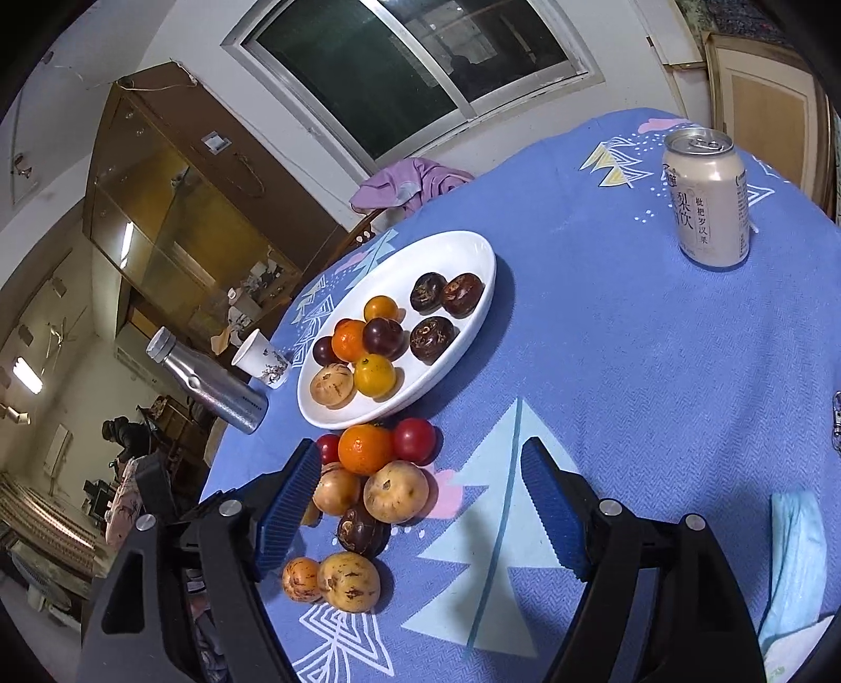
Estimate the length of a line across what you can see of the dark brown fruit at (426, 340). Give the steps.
Actual size: about 4.1 cm
Edges: (413, 354), (448, 319)
Size in pixels = sqrt((448 - 413)^2 + (354 - 319)^2) = 49 px
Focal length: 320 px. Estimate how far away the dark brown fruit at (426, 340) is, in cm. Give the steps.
Distance = focal length * actual size / size in pixels = 320 * 4.1 / 49 = 26.8 cm
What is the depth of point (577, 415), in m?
0.178
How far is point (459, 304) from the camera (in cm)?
27.5
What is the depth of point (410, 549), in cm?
18.8
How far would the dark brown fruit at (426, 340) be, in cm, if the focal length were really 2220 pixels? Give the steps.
Distance = focal length * actual size / size in pixels = 2220 * 4.1 / 49 = 185.8 cm
